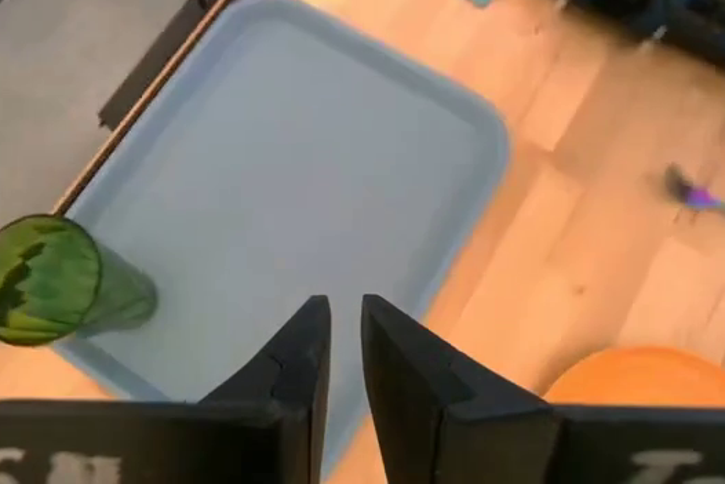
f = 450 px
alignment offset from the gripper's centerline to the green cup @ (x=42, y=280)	left by 7.9 inches and down by 3.3 inches
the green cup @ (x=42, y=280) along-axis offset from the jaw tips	7.9 inches
